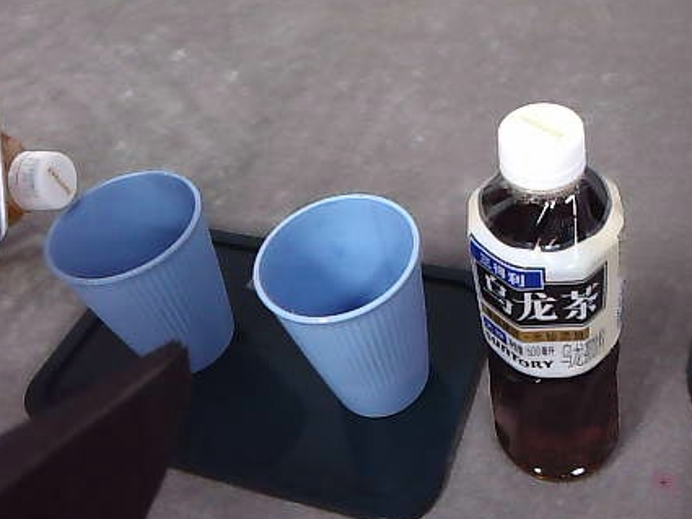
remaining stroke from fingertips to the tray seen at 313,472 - 20.6 cm
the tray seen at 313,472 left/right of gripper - left
